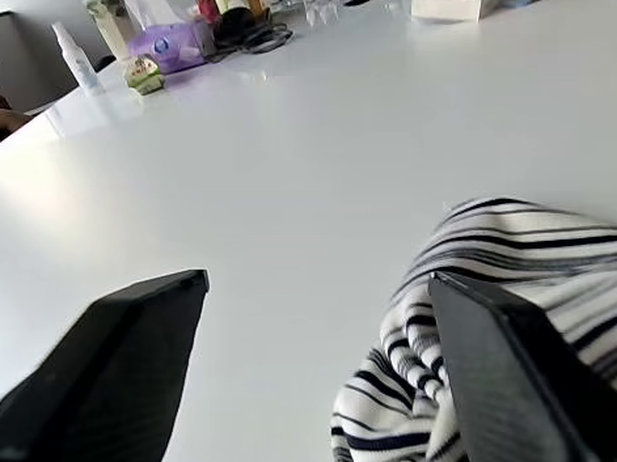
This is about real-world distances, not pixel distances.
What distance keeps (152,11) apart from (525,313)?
818 mm

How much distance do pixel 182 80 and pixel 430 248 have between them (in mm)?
608

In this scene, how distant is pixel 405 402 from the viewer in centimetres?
12.2

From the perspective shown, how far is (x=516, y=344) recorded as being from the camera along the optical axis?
0.060 metres

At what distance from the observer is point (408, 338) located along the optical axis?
0.133 meters

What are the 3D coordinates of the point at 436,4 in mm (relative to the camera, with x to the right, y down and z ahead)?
(151, -263, 481)

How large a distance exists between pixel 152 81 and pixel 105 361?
64.5 cm

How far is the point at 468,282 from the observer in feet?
0.286

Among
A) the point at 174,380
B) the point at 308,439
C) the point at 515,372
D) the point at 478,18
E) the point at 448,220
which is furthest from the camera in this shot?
the point at 478,18

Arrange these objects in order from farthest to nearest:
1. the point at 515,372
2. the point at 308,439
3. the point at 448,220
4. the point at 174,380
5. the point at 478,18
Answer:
the point at 478,18 → the point at 448,220 → the point at 308,439 → the point at 174,380 → the point at 515,372

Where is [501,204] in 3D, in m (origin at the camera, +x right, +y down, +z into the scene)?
(0.084, -0.011, 0.170)

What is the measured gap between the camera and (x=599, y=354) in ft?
0.375

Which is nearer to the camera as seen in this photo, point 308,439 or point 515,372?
point 515,372

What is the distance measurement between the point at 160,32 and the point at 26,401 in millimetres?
771

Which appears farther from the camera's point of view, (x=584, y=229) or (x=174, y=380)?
(x=584, y=229)

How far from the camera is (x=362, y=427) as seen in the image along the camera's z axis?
0.119 metres

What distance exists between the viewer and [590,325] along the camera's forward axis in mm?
122

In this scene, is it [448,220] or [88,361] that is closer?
[88,361]

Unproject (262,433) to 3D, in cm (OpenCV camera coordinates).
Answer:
(-1.6, 7.0, 13.2)

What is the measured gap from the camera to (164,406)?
7.6 centimetres

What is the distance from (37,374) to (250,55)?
2.290 ft

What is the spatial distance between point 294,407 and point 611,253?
0.420ft

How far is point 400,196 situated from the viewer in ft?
0.741
